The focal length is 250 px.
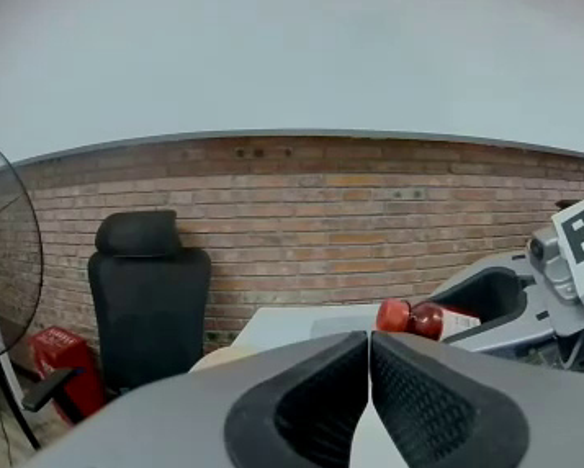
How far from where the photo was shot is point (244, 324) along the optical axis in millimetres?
1071

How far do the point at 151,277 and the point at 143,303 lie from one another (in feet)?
0.34

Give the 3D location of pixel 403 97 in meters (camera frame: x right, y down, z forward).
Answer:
(0.384, -0.504, 0.751)

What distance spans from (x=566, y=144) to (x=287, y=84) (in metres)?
1.32

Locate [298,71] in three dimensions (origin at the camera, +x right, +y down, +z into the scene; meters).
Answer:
(-0.004, -0.583, 0.794)

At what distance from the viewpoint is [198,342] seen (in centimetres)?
91.5

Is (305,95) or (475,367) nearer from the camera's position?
(475,367)

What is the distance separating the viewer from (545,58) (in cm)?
60.3

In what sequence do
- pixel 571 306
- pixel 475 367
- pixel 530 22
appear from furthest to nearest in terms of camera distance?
pixel 530 22, pixel 571 306, pixel 475 367

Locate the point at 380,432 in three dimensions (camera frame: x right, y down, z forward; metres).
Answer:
(0.130, 0.355, 0.358)

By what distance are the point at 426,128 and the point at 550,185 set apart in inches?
32.82

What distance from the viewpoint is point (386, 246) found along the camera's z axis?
950 mm

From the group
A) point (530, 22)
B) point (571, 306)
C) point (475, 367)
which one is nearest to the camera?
point (475, 367)

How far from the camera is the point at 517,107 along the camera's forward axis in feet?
2.21

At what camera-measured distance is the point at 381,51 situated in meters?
0.74

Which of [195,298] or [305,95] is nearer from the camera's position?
[305,95]

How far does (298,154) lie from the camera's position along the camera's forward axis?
956 millimetres

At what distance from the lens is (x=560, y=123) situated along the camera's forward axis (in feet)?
2.10

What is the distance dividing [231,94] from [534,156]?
1413 mm

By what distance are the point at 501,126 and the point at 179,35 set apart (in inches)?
54.69

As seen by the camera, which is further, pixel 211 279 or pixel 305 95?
pixel 211 279

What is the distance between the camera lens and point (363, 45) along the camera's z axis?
0.75 m

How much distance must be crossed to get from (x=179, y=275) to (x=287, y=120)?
690 millimetres
